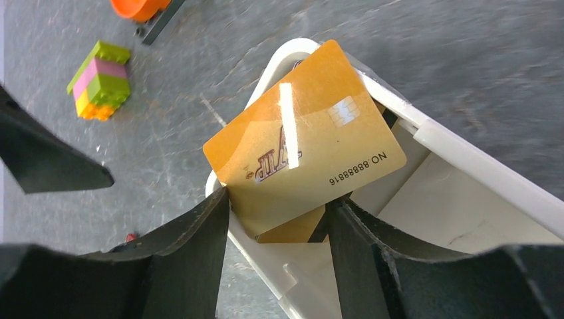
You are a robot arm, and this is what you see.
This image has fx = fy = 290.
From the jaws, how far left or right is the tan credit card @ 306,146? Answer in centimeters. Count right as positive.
+1.2
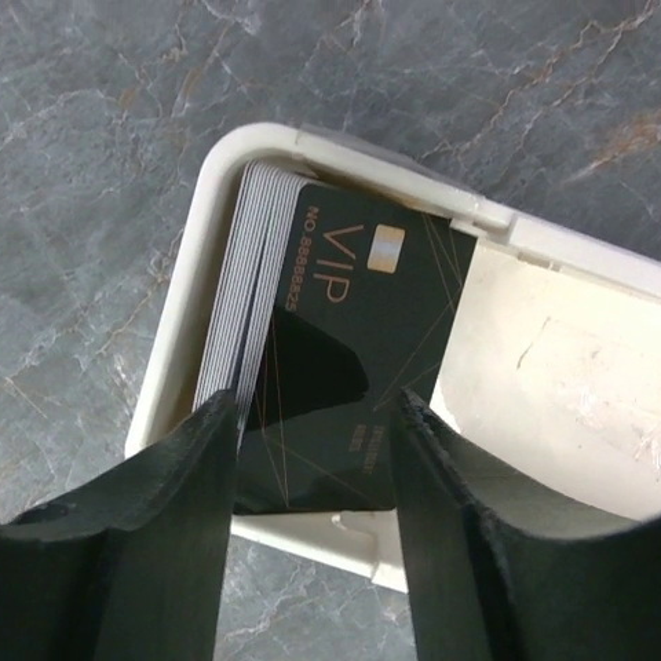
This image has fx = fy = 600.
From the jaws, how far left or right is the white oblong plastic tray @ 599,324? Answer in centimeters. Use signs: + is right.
+9.3
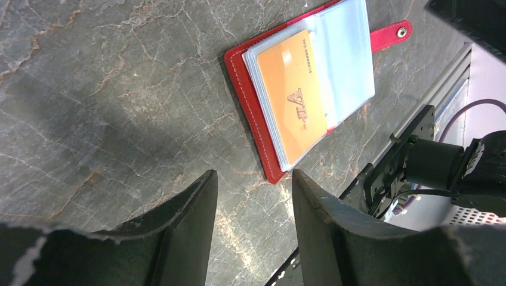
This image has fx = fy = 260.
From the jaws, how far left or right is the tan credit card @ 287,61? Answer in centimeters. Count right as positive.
+2.3
